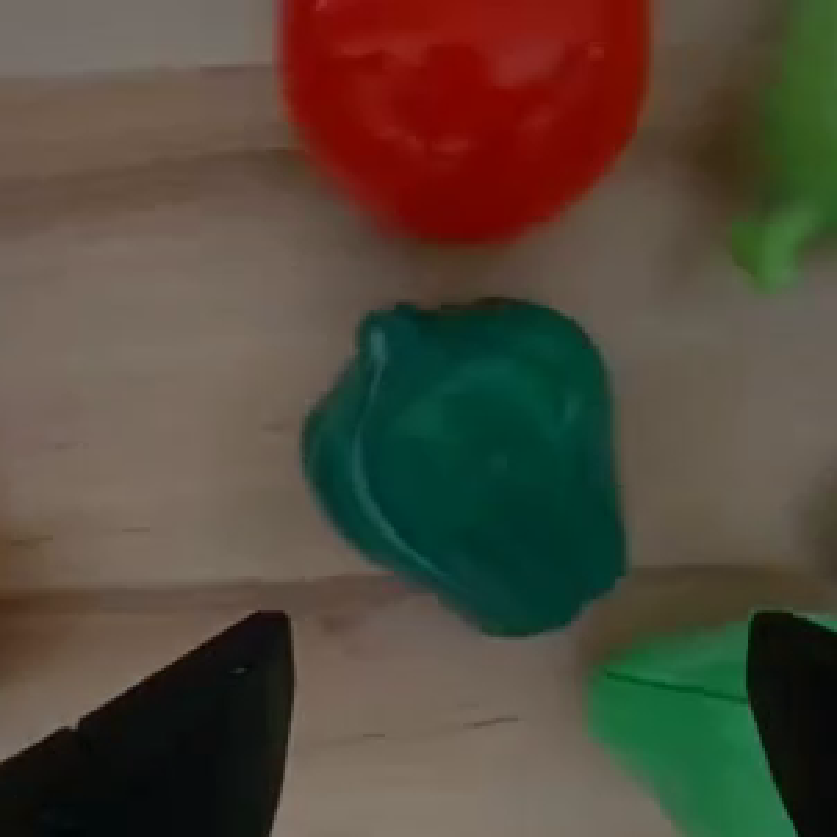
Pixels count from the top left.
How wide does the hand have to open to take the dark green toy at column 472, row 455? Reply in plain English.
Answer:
I'd estimate 47 millimeters.
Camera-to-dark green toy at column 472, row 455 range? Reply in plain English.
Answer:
128 millimeters from the camera.
